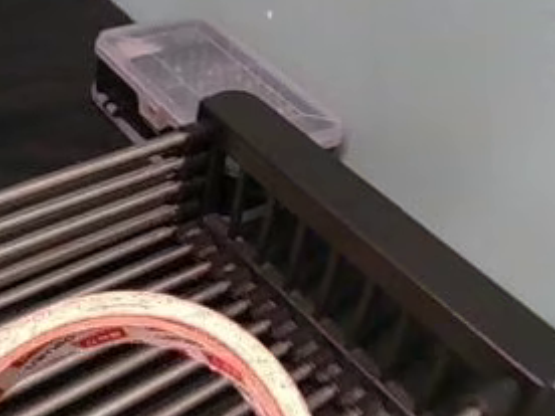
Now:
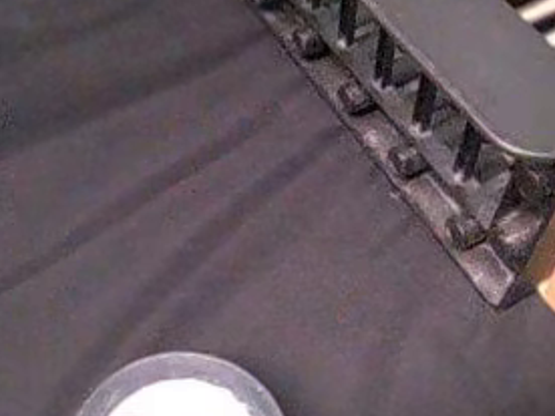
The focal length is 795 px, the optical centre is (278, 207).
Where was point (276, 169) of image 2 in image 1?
out of view
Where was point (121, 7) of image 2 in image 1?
out of view
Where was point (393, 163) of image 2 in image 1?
out of view
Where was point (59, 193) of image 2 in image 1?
out of view
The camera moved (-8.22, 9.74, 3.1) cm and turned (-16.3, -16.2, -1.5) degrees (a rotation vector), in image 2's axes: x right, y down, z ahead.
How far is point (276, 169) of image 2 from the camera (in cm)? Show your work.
Same point in image 1: out of view, so can't triangulate
Estimated depth ≈ 28.1 cm
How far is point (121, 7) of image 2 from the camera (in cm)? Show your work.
Same point in image 1: out of view, so can't triangulate
Estimated depth ≈ 33.0 cm
